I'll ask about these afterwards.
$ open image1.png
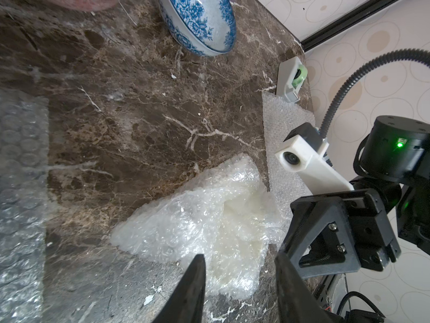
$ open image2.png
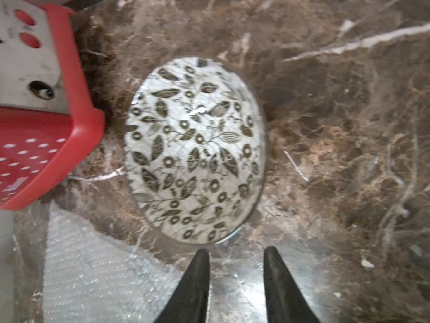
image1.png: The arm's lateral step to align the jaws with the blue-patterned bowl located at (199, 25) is 6 centimeters left.
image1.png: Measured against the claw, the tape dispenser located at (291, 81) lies right.
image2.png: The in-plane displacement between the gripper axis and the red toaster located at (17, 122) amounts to 19 centimeters left and 3 centimeters up.
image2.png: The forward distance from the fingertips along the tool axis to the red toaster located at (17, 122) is 10 centimeters.
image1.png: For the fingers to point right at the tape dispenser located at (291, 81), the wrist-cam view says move up.
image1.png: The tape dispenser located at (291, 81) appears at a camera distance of 45 centimeters.
